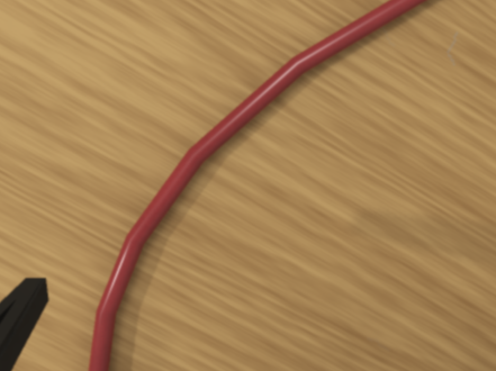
How far off are the gripper fingertips from the point at (312, 318)?
Around 6.3 cm to the point at (312, 318).
